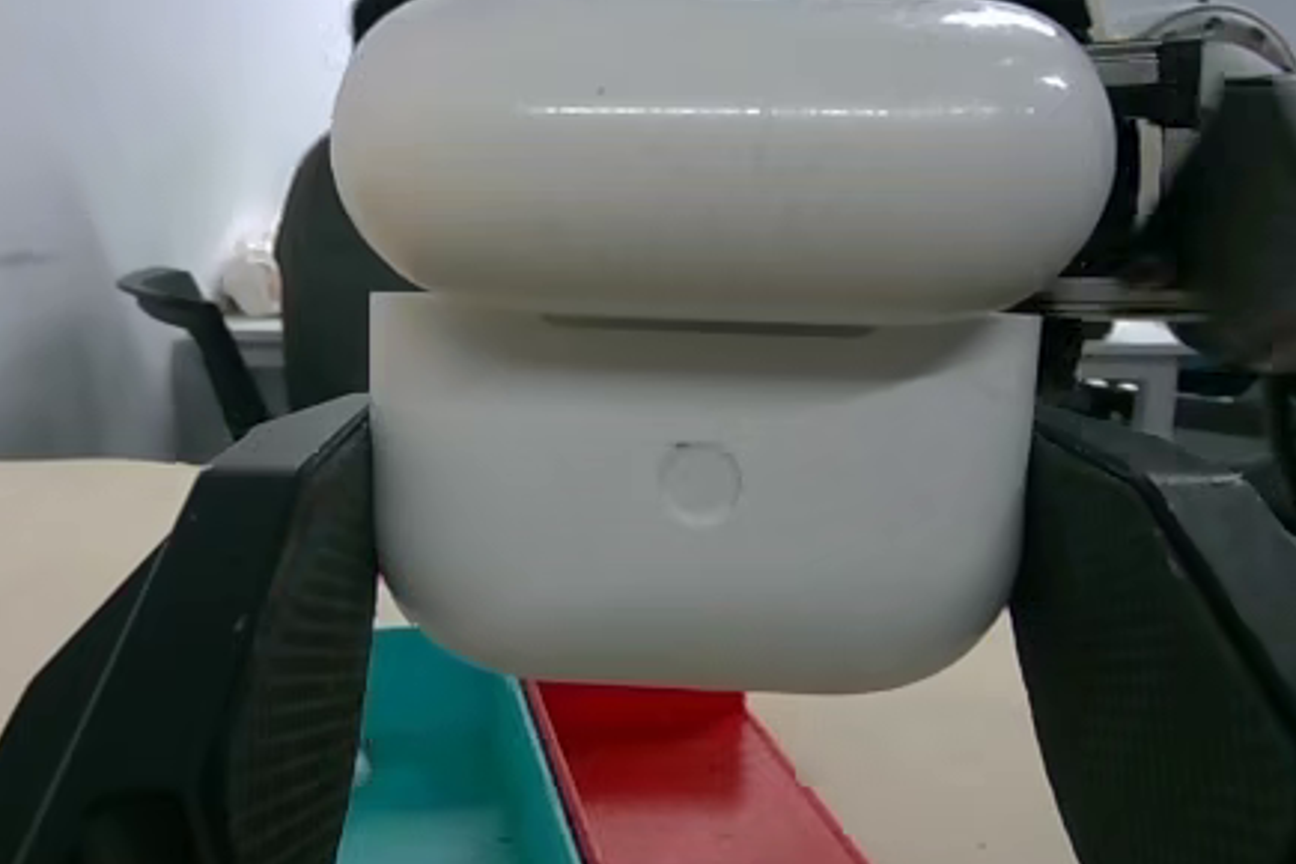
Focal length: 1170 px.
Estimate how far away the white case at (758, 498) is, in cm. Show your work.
Actual size: about 4.9 cm
Opposite edges: (376, 485), (1019, 508)
Size in the image = sqrt((1019 - 376)^2 + (508 - 485)^2) = 643 px
Distance = focal length * actual size / size in the image = 1170 * 4.9 / 643 = 8.9 cm
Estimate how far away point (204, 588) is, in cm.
6.9
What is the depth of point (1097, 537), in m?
0.080
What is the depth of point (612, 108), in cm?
7.6
